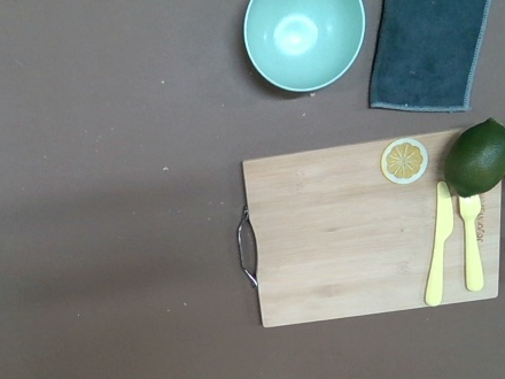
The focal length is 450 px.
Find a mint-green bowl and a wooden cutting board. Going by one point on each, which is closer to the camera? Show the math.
Mint-green bowl: at (305, 16), depth ≈ 52.1 cm
Wooden cutting board: at (343, 234), depth ≈ 59.1 cm
Depths: 52.1 < 59.1
Closer to the camera: mint-green bowl
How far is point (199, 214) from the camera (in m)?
0.597
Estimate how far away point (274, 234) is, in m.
0.593
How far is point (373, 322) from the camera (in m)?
0.630
